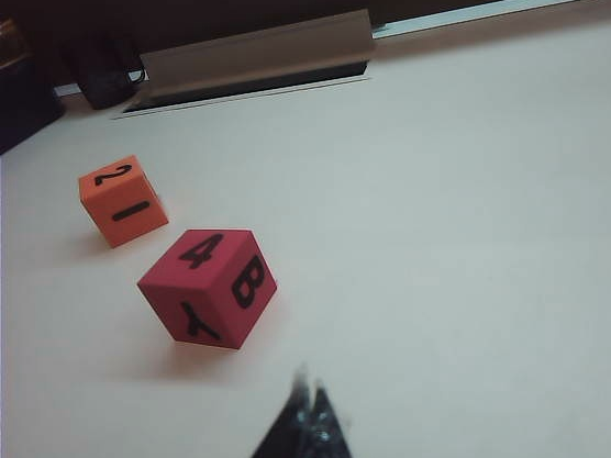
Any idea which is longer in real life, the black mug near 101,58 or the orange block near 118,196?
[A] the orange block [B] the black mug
B
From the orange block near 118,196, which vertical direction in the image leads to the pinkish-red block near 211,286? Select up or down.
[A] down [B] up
A
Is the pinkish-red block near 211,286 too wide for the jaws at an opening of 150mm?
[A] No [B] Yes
A
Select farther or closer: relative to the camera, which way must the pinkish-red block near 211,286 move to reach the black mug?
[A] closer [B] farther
B
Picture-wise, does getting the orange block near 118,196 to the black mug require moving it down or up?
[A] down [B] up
B
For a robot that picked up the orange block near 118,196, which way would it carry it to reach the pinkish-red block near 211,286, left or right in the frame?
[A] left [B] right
B
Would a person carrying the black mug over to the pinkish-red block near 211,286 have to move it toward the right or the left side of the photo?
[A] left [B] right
B
